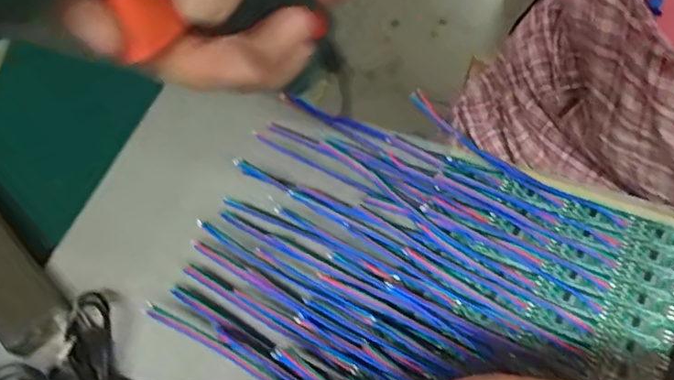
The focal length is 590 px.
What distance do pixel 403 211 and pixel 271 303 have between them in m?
0.081

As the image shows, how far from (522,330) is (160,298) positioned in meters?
0.181

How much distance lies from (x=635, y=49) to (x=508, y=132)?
7.27 inches

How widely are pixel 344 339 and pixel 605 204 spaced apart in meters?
0.150

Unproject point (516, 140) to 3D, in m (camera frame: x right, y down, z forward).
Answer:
(0.129, -0.035, 0.414)

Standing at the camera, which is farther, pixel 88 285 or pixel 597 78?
pixel 88 285

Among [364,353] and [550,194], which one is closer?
[364,353]

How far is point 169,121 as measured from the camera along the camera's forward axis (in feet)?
1.129

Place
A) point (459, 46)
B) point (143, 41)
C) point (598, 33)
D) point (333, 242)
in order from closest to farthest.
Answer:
point (143, 41), point (598, 33), point (333, 242), point (459, 46)

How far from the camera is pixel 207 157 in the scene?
34.0cm

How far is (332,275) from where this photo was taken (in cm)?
28.8

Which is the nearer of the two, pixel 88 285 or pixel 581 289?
pixel 581 289

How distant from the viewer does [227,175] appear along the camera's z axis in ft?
1.096

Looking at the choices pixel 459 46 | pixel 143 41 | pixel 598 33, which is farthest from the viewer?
pixel 459 46

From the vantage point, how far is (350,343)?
0.275m

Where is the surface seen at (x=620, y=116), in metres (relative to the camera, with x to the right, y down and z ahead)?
(0.133, -0.034, 0.268)

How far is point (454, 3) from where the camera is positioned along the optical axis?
51.45 inches

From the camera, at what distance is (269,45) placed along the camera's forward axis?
218mm

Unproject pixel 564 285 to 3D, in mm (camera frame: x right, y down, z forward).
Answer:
(110, 46, 277)

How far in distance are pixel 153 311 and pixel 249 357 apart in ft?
0.160

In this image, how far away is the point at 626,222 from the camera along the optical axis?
28.7 centimetres

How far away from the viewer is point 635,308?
10.48 inches

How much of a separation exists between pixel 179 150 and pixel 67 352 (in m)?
0.120
